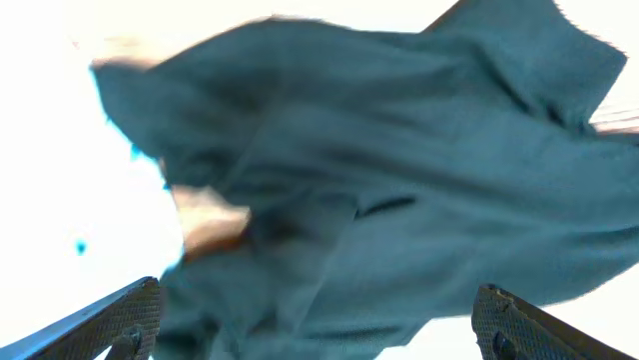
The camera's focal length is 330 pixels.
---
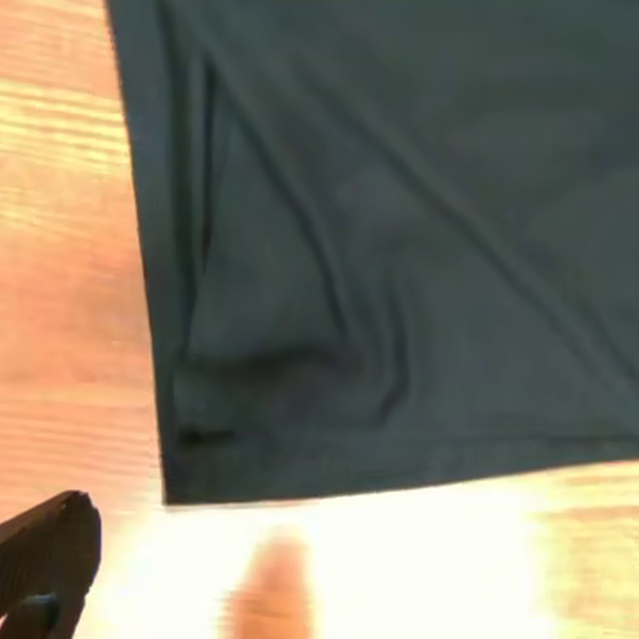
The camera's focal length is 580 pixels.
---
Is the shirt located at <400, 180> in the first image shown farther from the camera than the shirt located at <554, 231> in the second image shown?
No.
